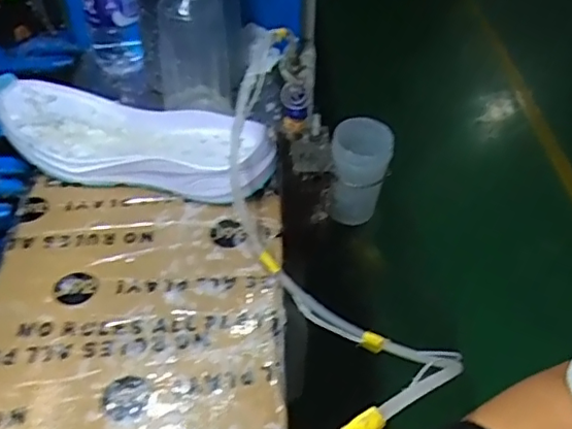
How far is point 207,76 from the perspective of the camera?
59.9 centimetres

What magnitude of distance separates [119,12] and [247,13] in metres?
0.156

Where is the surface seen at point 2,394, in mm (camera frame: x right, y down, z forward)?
(-195, 124, 415)

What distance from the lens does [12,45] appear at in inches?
32.07

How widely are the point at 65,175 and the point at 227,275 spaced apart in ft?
0.629

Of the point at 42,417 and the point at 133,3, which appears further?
the point at 133,3

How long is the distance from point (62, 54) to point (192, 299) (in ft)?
1.626

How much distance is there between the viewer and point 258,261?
0.501 metres

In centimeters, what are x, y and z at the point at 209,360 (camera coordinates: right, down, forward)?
(-5.6, 10.7, 43.5)

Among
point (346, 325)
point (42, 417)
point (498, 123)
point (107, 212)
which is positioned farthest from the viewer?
point (498, 123)

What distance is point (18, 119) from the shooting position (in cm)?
58.2

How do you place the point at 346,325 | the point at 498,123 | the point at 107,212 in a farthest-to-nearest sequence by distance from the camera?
the point at 498,123
the point at 107,212
the point at 346,325

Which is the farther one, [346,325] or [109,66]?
[109,66]

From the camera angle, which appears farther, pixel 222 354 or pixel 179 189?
pixel 179 189

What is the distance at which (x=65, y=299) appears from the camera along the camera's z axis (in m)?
0.474

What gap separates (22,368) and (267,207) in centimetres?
23.9

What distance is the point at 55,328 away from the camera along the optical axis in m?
0.456

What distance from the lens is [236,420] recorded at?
404mm

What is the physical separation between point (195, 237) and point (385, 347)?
0.196 metres

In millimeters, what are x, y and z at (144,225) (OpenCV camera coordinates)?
(-126, 10, 530)

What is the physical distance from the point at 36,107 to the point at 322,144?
31.9cm

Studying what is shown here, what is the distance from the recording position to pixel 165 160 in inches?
21.10

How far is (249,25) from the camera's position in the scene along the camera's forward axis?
732 mm
